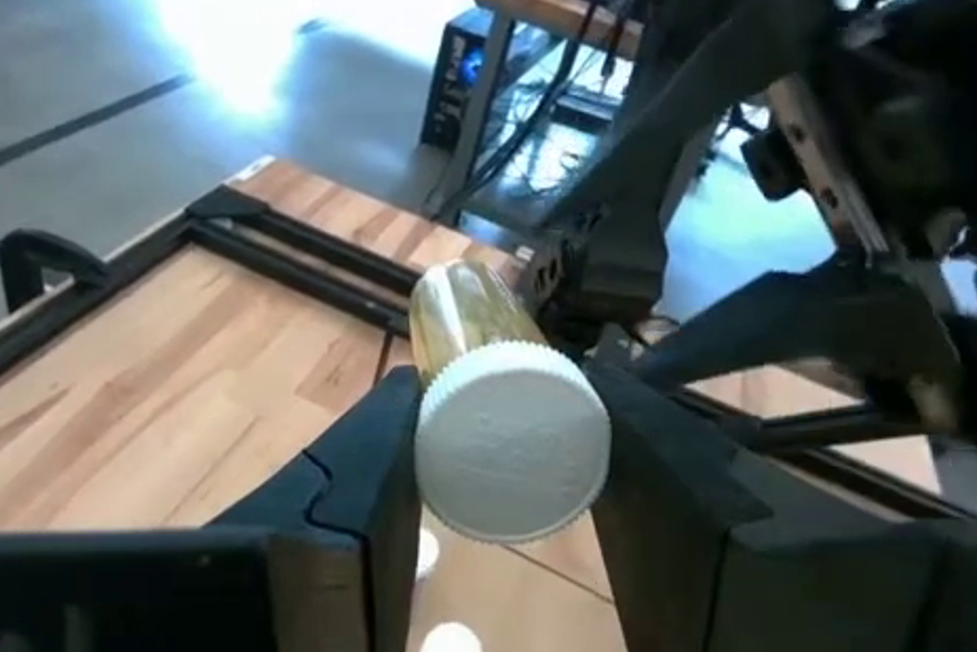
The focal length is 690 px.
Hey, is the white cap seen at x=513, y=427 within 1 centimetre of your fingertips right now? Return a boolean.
false
